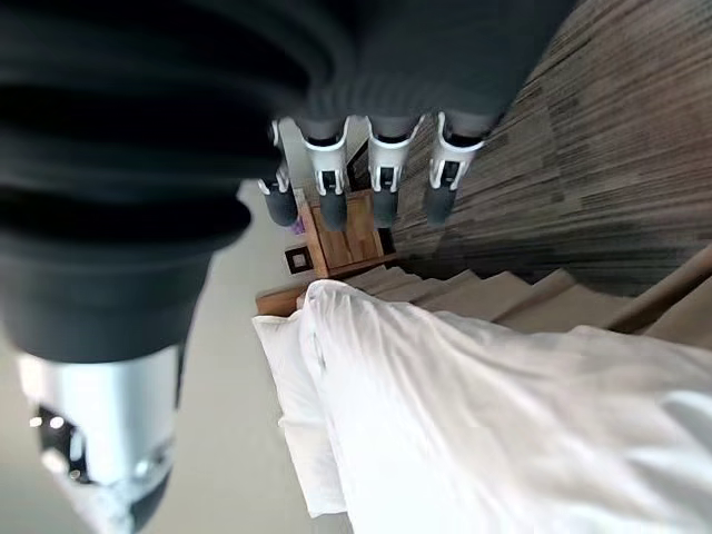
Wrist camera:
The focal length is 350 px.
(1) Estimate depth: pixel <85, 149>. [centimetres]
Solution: That's 5.5 cm.
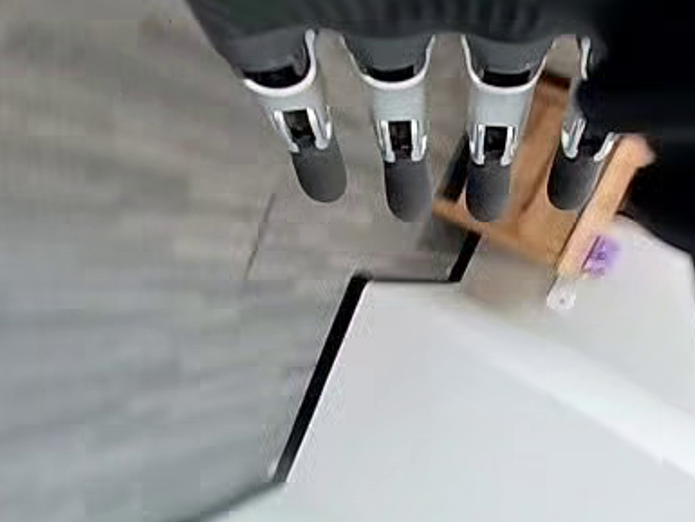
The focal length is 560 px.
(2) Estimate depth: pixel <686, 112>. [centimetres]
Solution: That's 5.9 cm.
